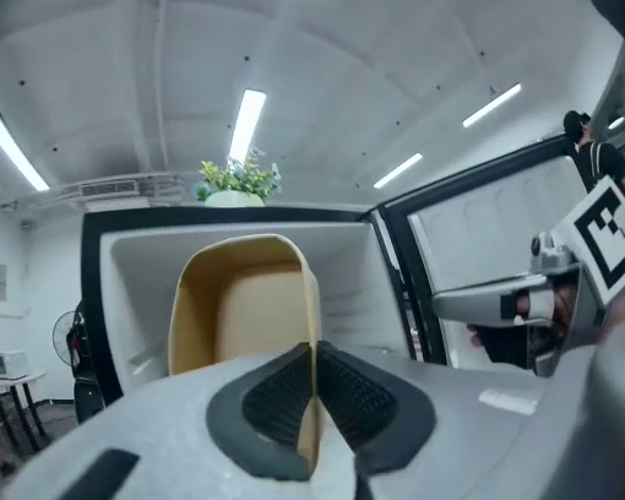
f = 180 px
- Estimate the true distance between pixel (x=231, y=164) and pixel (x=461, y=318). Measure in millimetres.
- Estimated: 416 millimetres.
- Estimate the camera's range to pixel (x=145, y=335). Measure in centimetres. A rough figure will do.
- I'd estimate 15 centimetres.
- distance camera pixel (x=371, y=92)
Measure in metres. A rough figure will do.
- Approximately 2.40 metres.
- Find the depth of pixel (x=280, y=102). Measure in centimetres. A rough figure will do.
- I'd estimate 224 centimetres.
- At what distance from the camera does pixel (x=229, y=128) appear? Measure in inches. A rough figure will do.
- Roughly 92 inches.
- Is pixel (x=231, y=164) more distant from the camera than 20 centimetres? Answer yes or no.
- yes
